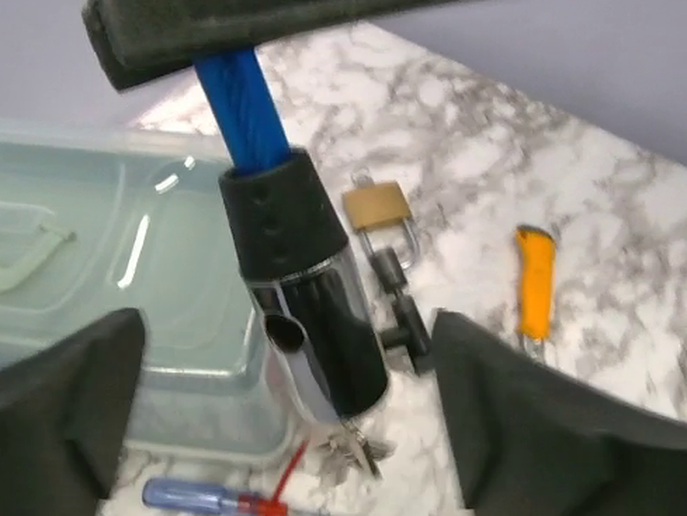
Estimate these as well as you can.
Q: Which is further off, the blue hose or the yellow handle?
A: the yellow handle
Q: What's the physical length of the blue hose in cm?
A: around 2.3 centimeters
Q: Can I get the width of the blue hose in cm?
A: around 1.2 centimeters
